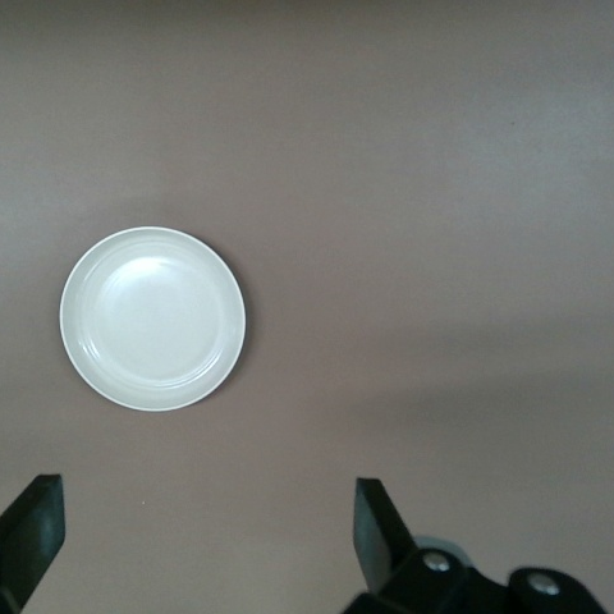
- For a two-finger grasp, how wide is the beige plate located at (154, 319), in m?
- 0.200 m.
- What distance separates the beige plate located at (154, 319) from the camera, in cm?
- 54.6 cm.
